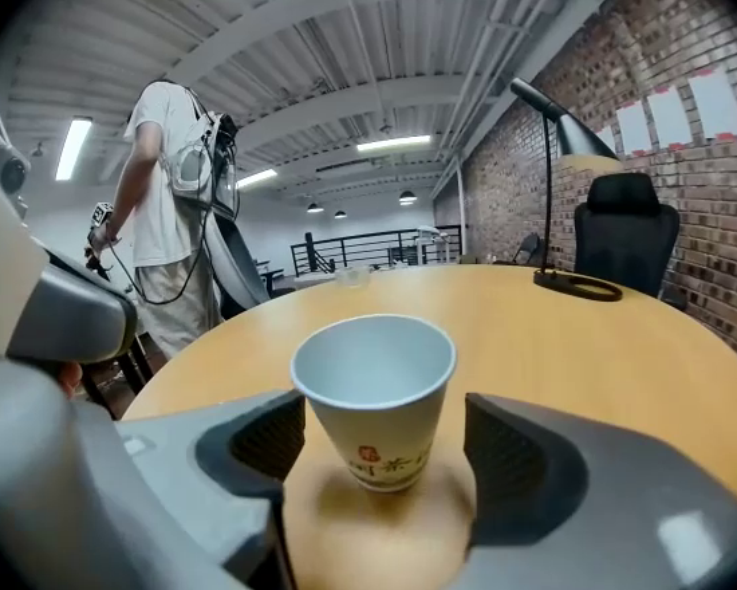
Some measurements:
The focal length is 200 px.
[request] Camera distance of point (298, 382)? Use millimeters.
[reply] Maybe 72mm.
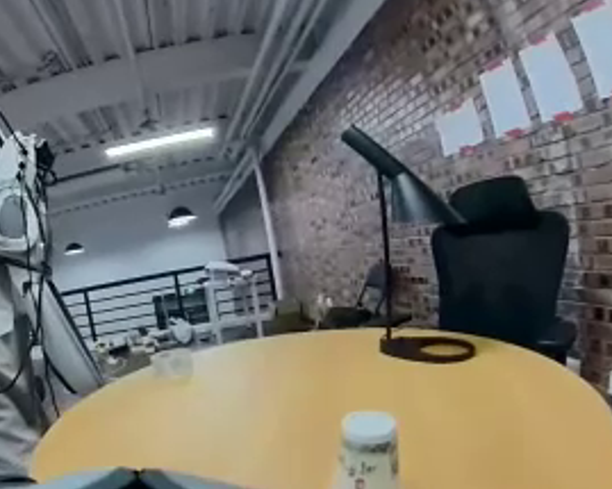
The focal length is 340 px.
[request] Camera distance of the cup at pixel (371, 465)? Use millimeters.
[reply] Maybe 320mm.
